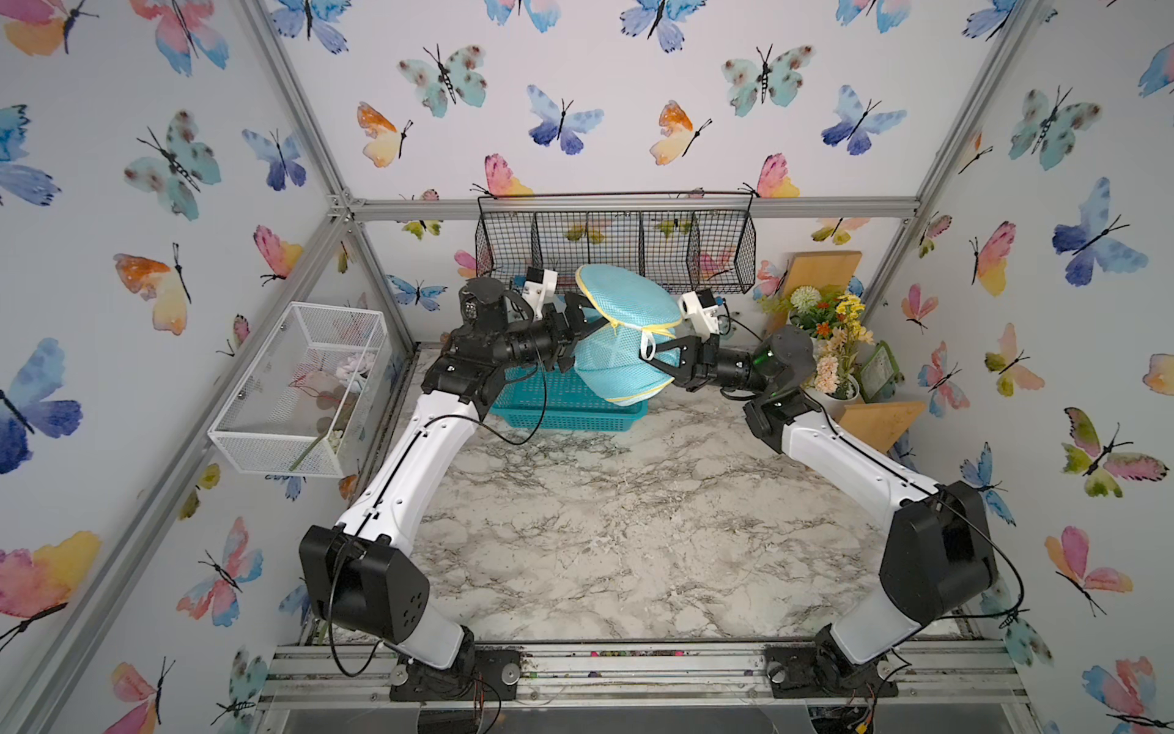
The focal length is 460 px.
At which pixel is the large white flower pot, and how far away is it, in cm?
(819, 306), 99.8 cm
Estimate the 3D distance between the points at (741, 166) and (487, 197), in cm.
52.0
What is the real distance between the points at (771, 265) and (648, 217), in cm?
33.5
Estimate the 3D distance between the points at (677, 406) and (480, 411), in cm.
64.3
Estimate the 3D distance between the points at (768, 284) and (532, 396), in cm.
63.8
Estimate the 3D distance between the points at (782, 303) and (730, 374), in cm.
48.4
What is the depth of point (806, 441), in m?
0.582
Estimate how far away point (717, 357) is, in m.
0.625
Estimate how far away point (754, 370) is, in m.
0.627
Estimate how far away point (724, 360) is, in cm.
65.6
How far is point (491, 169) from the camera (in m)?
0.919
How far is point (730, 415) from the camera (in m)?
1.096
